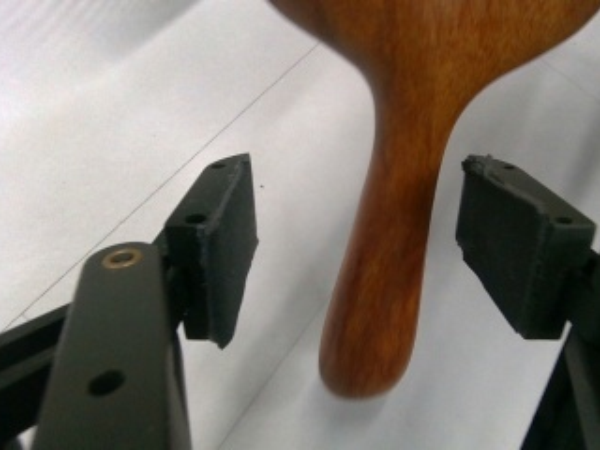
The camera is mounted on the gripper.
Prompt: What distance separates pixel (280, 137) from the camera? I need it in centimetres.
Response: 21.1cm.

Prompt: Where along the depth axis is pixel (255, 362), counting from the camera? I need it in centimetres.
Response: 17.2cm.

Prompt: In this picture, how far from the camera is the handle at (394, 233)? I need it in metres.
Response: 0.100m.

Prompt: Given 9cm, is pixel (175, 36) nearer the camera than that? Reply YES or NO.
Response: NO.

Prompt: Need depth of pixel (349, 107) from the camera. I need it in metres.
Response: 0.224m.

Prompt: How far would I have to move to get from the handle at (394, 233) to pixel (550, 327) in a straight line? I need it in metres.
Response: 0.040m.

